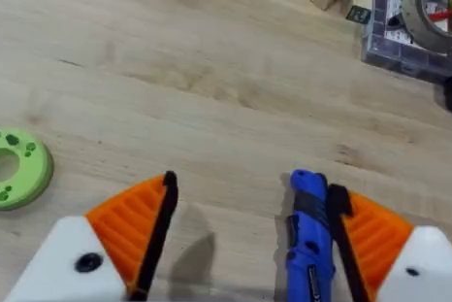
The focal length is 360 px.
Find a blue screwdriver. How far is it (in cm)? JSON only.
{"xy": [308, 255], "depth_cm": 36.8}
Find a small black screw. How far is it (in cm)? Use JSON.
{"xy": [89, 262], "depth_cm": 14.8}
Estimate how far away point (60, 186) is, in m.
0.39
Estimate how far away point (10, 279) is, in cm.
35.2
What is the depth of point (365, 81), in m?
0.50
